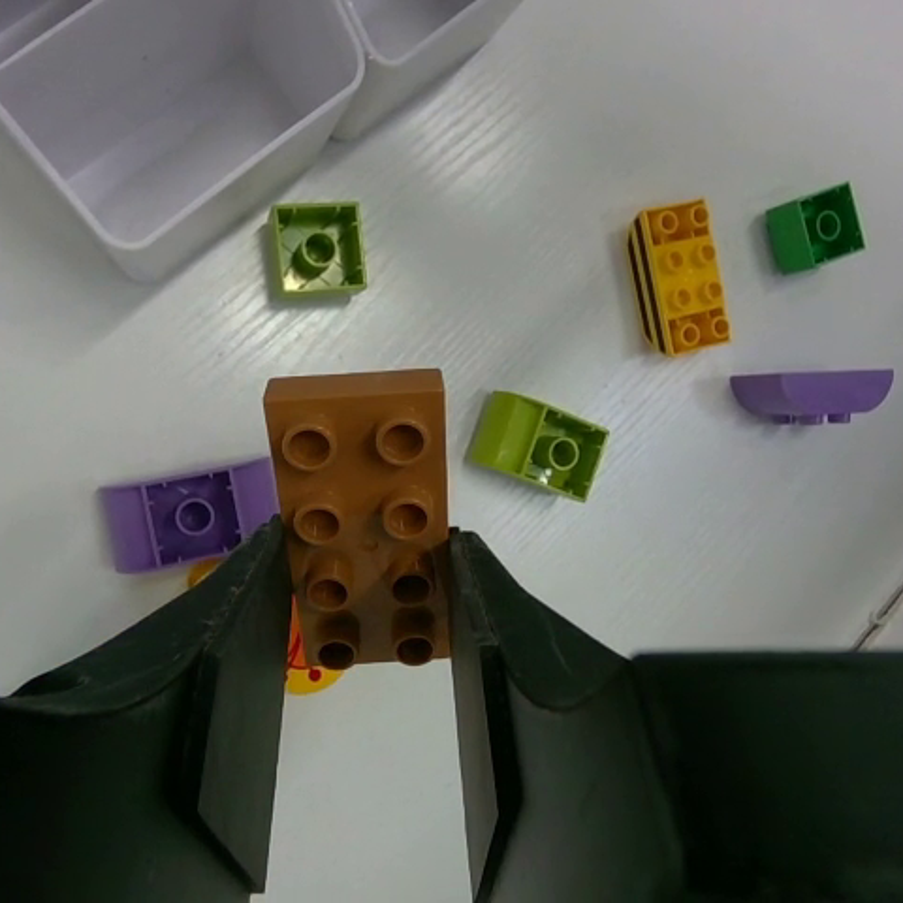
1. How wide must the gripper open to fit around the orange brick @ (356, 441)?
Approx. 3.1 cm.
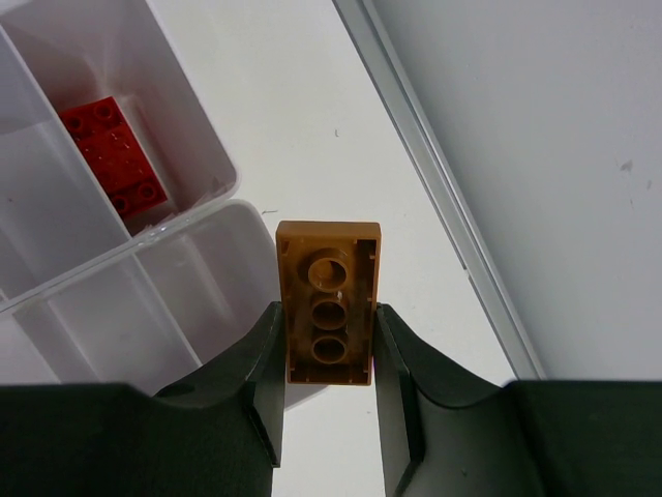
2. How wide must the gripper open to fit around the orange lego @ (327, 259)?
Approx. 3.1 cm.
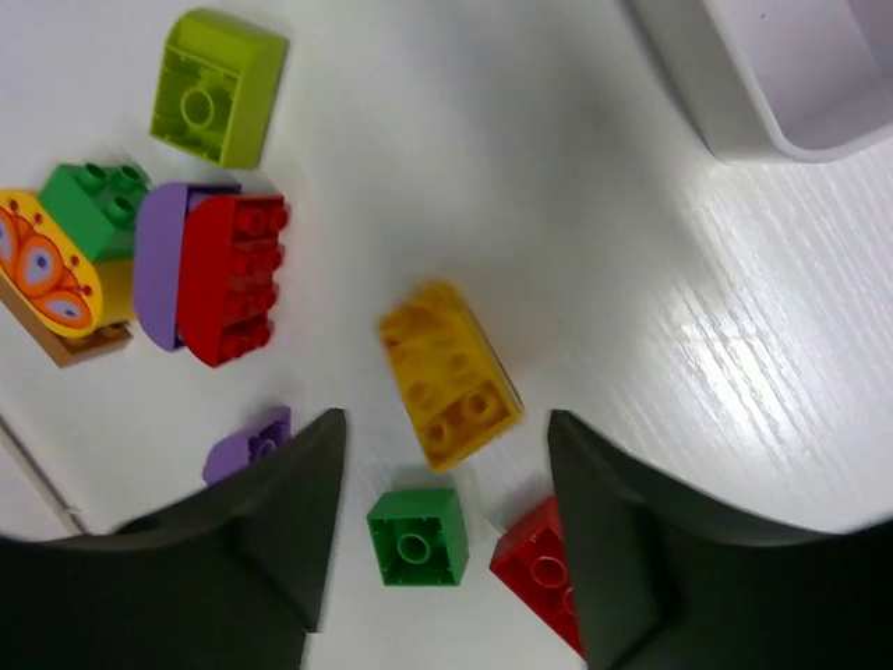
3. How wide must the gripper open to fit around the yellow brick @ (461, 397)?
Approx. 3.3 cm.
